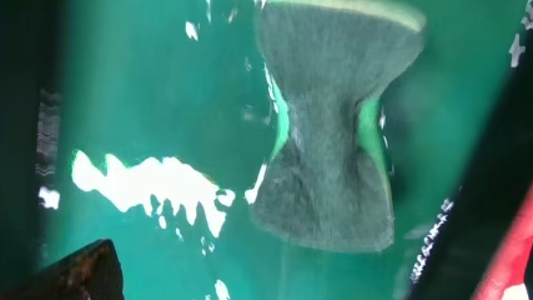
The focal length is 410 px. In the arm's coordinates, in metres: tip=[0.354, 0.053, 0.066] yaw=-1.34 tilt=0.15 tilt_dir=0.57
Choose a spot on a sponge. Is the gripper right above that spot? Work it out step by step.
Sponge: pixel (331, 129)
Going straight down, the gripper lands at: (329, 176)
Gap right in the image: about 0.001 m
Gap up in the image: about 0.016 m
Image right, in the arm's axes = (cos(yaw), sin(yaw)) = (cos(-1.34), sin(-1.34)) = (0.229, -0.973)
Image up, in the arm's axes = (-sin(yaw), cos(yaw)) = (0.973, 0.229)
Move = gap right * image right + gap up * image up = 0.001 * (0.229, -0.973) + 0.016 * (0.973, 0.229) = (0.016, 0.003) m
Target = tip + move = (0.354, 0.053) + (0.016, 0.003) = (0.370, 0.056) m
Distance to move = sqrt(0.016^2 + 0.003^2) = 0.016 m
Lined up (within 0.02 m)? 0.016 < 0.02, so yes
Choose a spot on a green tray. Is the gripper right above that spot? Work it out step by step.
Green tray: pixel (150, 79)
Going straight down, the gripper lands at: (329, 176)
Gap right in the image: about -0.073 m
Gap up in the image: about 0.024 m
Image right, in the arm's axes = (cos(yaw), sin(yaw)) = (cos(-1.34), sin(-1.34)) = (0.229, -0.973)
Image up, in the arm's axes = (-sin(yaw), cos(yaw)) = (0.973, 0.229)
Move = gap right * image right + gap up * image up = -0.073 * (0.229, -0.973) + 0.024 * (0.973, 0.229) = (0.007, 0.077) m
Target = tip + move = (0.354, 0.053) + (0.007, 0.077) = (0.361, 0.130) m
Distance to move = sqrt(0.007^2 + 0.077^2) = 0.077 m
Lined up (within 0.02 m)? 0.077 >= 0.02, so no
